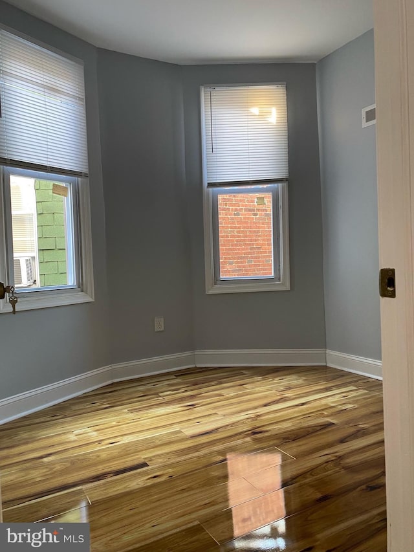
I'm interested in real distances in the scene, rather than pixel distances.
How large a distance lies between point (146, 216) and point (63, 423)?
5.93ft

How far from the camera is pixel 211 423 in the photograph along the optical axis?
2812mm

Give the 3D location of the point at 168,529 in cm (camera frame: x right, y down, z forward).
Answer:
(-14, 93, 172)

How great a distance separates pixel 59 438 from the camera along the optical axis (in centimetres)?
268

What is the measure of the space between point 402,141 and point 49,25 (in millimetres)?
3176

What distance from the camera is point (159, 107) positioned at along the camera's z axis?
3998 mm

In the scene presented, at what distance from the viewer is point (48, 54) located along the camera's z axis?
10.8ft

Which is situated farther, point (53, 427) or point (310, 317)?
point (310, 317)

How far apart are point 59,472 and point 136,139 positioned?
2.66m

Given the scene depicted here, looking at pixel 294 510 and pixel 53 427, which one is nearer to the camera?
pixel 294 510

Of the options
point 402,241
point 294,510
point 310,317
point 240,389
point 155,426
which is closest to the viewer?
point 402,241

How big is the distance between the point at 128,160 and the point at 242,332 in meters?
1.78

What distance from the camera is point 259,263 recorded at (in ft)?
13.9

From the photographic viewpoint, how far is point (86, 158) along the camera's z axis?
3594mm

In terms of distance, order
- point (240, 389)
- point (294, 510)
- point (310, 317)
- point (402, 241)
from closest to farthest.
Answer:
point (402, 241) < point (294, 510) < point (240, 389) < point (310, 317)

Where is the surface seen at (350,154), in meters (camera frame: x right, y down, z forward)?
(1.16, -0.98, 3.79)

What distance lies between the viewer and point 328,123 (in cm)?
400

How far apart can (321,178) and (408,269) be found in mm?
3340

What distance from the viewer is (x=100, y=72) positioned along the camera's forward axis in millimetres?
3740

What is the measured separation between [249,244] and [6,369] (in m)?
2.24

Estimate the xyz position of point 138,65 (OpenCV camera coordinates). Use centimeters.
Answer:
(-57, -175, 391)

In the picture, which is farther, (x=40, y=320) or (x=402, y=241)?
(x=40, y=320)

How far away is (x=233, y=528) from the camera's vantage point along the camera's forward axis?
5.62ft
